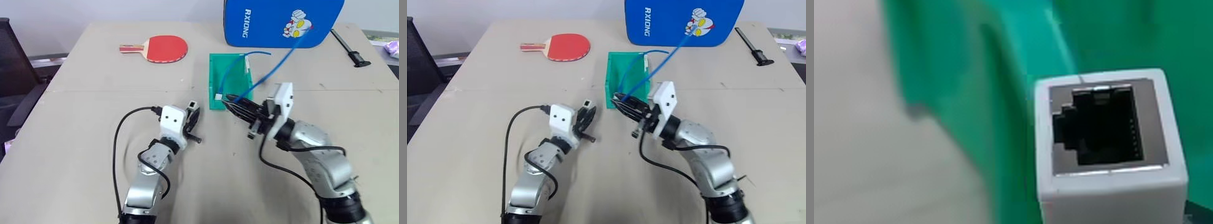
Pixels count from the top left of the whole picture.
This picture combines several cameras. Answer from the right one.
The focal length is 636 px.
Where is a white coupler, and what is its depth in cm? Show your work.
Position in the image: (1108, 190)
Edge pixels: (1039, 206), (1187, 194)
Apparent span = sqrt((1187 - 1039)^2 + (206 - 194)^2) = 148 px
Actual span: about 1.8 cm
Distance from the camera = focal length * actual span / apparent span = 636 * 1.8 / 148 = 7.7 cm
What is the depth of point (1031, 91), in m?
0.118
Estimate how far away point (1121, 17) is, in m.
0.253
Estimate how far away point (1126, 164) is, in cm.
7.8
